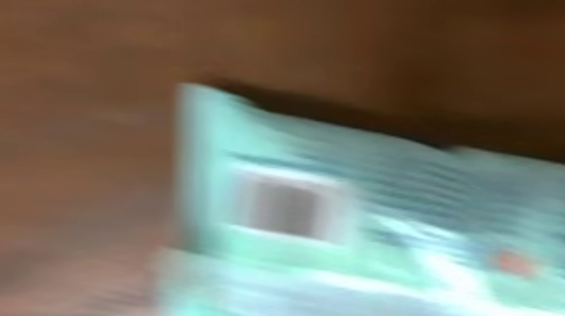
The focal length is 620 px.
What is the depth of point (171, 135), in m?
0.16
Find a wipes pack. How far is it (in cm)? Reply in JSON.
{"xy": [414, 282], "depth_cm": 14.7}
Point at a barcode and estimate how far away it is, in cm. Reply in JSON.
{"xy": [292, 207], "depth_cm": 14.8}
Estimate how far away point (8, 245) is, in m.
0.17
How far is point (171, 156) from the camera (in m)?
0.16
